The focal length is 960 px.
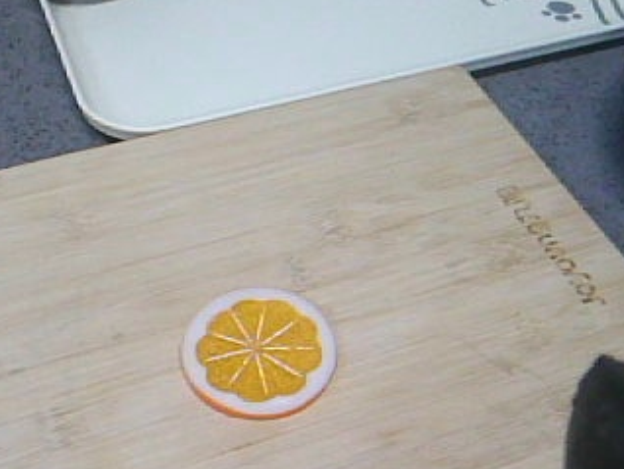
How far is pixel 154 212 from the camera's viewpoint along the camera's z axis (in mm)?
400

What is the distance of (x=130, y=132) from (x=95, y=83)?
54 mm

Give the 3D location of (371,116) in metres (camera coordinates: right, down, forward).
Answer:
(0.028, -0.055, 0.450)

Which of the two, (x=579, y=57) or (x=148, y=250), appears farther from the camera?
(x=579, y=57)

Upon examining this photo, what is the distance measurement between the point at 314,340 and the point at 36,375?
102 mm

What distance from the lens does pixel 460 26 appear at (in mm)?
524

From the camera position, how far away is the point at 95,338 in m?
0.354

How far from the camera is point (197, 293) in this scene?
0.372 meters

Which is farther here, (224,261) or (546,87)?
(546,87)

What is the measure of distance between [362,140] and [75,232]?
136 mm

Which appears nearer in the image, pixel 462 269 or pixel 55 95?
pixel 462 269

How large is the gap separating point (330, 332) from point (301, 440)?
46 millimetres

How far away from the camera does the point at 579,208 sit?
416mm

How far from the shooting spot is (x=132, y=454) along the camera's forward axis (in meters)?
0.322

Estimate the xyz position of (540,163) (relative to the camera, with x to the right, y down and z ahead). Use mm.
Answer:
(101, -31, 434)

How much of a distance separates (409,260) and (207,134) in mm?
113

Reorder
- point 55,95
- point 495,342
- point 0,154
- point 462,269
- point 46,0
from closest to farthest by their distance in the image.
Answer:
1. point 495,342
2. point 462,269
3. point 0,154
4. point 55,95
5. point 46,0

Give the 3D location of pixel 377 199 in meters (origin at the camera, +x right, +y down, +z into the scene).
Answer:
(0.028, -0.015, 0.413)

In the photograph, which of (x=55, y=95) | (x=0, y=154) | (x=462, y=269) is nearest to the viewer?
(x=462, y=269)

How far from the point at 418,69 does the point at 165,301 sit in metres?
0.186

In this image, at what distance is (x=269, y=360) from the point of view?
13.69 inches

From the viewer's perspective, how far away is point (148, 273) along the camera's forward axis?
377 millimetres

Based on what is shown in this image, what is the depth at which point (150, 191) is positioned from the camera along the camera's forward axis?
0.409 meters
